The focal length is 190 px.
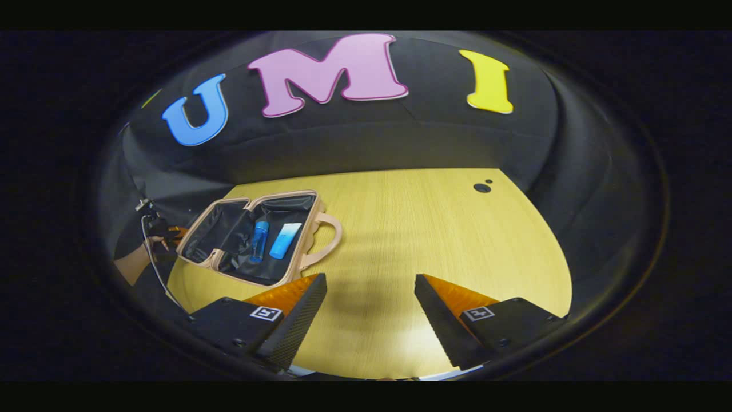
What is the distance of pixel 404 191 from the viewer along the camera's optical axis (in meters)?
0.496

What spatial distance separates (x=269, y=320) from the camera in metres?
0.062

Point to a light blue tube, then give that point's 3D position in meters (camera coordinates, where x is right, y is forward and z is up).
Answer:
[285,240], at (-0.192, 0.392, -0.079)

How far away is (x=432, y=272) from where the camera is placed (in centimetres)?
30.3

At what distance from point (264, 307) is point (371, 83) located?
1.577 feet

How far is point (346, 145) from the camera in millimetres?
489

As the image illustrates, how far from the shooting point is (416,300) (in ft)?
0.870

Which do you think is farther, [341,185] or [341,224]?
[341,185]

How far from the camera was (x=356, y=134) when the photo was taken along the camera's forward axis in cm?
45.7

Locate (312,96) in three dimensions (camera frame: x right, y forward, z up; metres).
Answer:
(-0.134, 0.349, 0.319)

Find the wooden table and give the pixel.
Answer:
(434, 240)

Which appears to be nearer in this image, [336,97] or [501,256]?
[501,256]

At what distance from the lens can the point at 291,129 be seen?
423mm

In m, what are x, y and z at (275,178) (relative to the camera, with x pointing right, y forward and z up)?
(-0.338, 0.606, 0.134)

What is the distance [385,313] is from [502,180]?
1.910 ft

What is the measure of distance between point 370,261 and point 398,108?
414mm

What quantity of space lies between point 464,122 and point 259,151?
2.053ft

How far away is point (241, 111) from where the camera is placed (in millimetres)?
343

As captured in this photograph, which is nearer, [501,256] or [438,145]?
[501,256]

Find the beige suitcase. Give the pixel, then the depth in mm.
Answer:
(251, 240), 397 mm
